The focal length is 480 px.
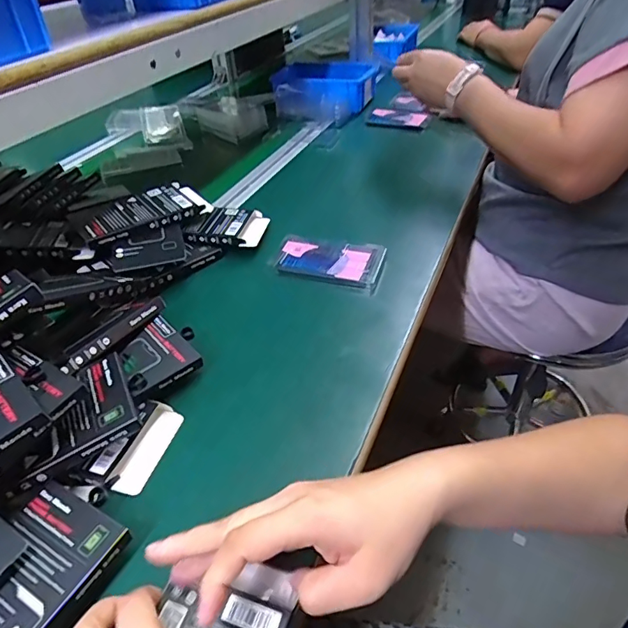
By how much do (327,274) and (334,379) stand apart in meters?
0.143

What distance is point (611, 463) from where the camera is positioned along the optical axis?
330 mm

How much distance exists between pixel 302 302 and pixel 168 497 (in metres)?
0.231

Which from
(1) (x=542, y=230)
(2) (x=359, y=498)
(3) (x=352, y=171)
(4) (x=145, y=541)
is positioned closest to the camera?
(2) (x=359, y=498)

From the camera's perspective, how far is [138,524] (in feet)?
1.119

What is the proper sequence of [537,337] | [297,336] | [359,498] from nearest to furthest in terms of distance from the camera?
[359,498], [297,336], [537,337]

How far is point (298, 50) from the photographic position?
1435 millimetres

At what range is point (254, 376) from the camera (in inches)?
17.68

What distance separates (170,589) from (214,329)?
0.243 metres

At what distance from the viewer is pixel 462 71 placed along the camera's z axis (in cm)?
65.2

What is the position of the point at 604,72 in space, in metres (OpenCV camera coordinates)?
(0.294, -0.244, 0.482)

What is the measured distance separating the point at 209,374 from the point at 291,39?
4.537 ft

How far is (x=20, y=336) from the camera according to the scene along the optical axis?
376 mm

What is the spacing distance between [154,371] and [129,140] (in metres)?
0.609

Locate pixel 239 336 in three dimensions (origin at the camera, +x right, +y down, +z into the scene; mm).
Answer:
(-75, 22, 478)

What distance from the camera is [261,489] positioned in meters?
0.377

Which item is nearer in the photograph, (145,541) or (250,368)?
(145,541)

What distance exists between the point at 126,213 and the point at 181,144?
0.340m

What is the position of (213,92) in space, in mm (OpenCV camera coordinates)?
(-249, -549, 1180)

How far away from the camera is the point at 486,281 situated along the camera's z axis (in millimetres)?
719

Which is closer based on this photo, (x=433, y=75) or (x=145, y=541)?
(x=145, y=541)

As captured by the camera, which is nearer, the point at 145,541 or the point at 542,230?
the point at 145,541

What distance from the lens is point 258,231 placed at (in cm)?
58.9
